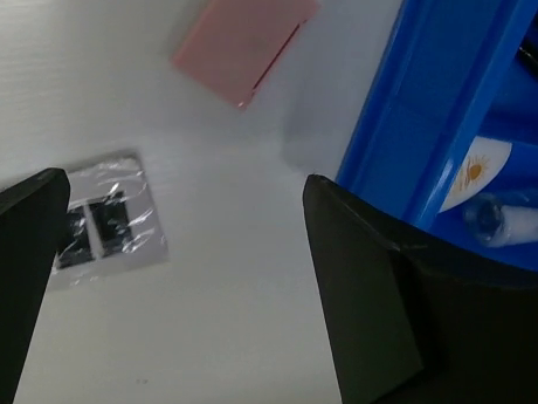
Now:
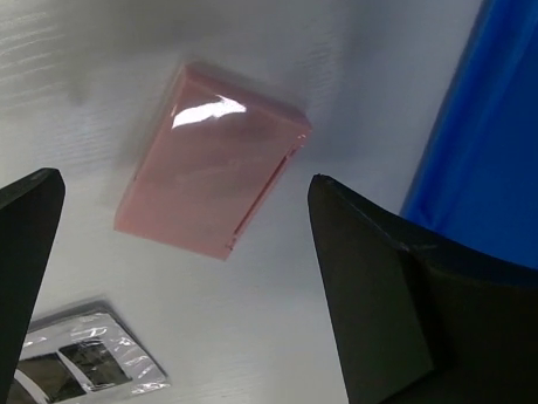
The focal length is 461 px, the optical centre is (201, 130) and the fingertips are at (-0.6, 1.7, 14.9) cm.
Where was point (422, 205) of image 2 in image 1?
[386, 81]
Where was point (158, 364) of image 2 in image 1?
[160, 226]
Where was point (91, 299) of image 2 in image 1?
[124, 145]
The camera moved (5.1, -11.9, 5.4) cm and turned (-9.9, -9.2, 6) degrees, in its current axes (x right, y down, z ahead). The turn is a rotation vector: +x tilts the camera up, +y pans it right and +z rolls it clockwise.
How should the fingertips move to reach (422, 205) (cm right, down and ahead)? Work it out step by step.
Match in image 1: (386, 81)
Lens distortion: small
Without the rotation = (386, 81) rotated by (9.9, 9.2, -6) degrees = (477, -36)
Shift in y = -36 - 205 = -241 px
Pixels from centre = -36 - 130 = -166 px
Depth = (focal length * move down - pixels from centre * move ahead) / shift = (461 * (-11.9) - (-166) * 5.4) / (-241) = (-5485.9 - (-896.4)) / (-241) = -4589.5 / (-241) = 19.0 cm
Right of the camera = (x - centre x) * depth / focal length = (422 - 201) * 19.0 / 461 = 9.1 cm
Down from the camera = (y - centre y) * depth / focal length = (205 - 130) * 19.0 / 461 = 3.1 cm
From the fingertips = (right, down, depth) - fingertips = (9.1, 3.1, 19.0) - (-0.6, 1.7, 14.9) = (9.7, 1.4, 4.1) cm
Between the fingers? no
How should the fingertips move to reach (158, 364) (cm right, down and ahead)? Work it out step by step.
Match in image 1: (160, 226)
Lens distortion: small
Without the rotation = (160, 226) rotated by (9.9, 9.2, -6) degrees = (240, 145)
Shift in y = 145 - 364 = -219 px
Pixels from centre = 145 - 130 = 15 px
Depth = (focal length * move down - pixels from centre * move ahead) / shift = (461 * (-11.9) - 15 * 5.4) / (-219) = (-5485.9 - 81) / (-219) = -5566.9 / (-219) = 25.4 cm
Right of the camera = (x - centre x) * depth / focal length = (158 - 201) * 25.4 / 461 = -2.4 cm
Down from the camera = (y - centre y) * depth / focal length = (364 - 130) * 25.4 / 461 = 12.9 cm
From the fingertips = (right, down, depth) - fingertips = (-2.4, 12.9, 25.4) - (-0.6, 1.7, 14.9) = (-1.8, 11.2, 10.5) cm
Between the fingers? no
